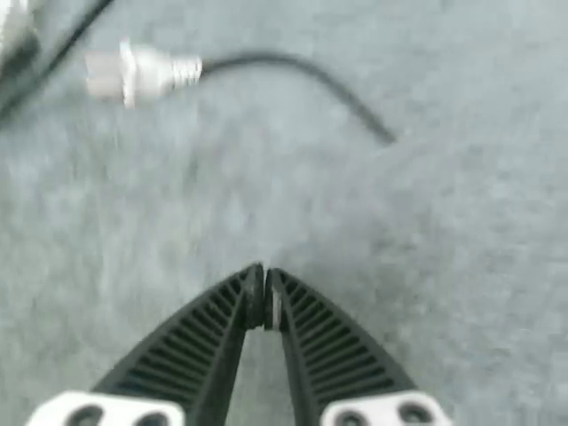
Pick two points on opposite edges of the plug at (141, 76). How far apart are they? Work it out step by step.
Physical size ≈ 4.7 cm
Opposite edges: (86, 63), (177, 85)
Size in the image = √((177 − 86)² + (85 − 63)²) = 94 px
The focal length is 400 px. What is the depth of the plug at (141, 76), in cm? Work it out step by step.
Distance = focal length × physical size ÷ size in the image = 400 × 4.7 ÷ 94 = 20.0 cm
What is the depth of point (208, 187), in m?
0.202
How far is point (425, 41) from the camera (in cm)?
27.4
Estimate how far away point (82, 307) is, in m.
0.170
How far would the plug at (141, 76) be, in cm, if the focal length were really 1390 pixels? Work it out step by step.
Distance = focal length × physical size ÷ size in the image = 1390 × 4.7 ÷ 94 = 69.5 cm
